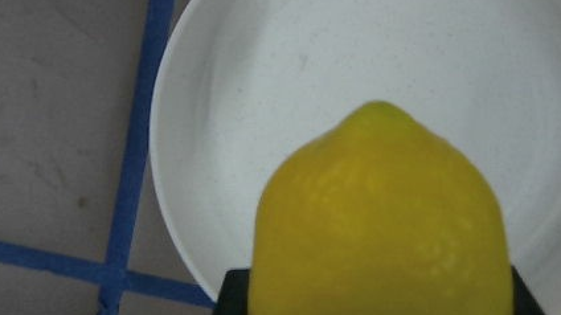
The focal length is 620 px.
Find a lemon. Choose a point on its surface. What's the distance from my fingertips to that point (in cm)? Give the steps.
Where the fingertips would meet: pixel (368, 298), depth ≈ 16.0 cm
Lemon: pixel (380, 275), depth ≈ 12.4 cm
Forward = object depth − fingertip depth = 12.4 − 16.0 = -3.6 cm
Right of the fingertips ≈ 0.0 cm
Down from the fingertips ≈ -1.7 cm
Distance = √(forward² + right² + down²) = √((-3.6)² + 0.0² + (-1.7)²) = 4.0 cm
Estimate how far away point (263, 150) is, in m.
0.256
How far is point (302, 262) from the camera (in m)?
0.128
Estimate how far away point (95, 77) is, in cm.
25.5
